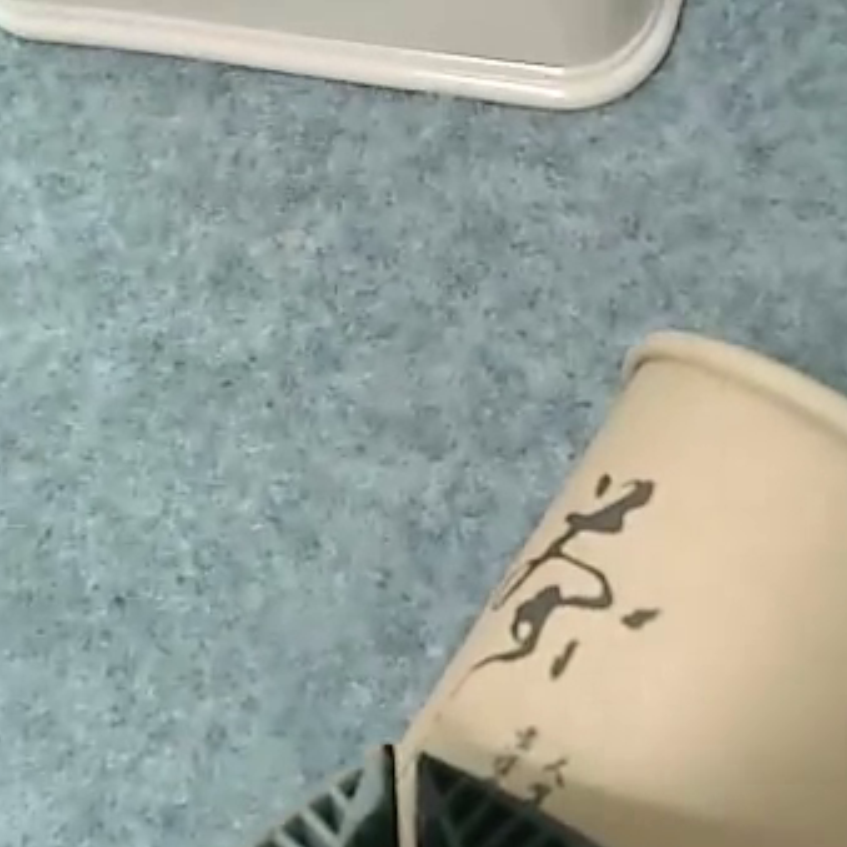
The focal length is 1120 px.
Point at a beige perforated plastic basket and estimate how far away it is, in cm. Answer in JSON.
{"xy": [353, 23], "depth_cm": 21.4}
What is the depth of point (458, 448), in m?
0.199
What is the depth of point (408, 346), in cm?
20.5
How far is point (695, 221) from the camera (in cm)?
20.4
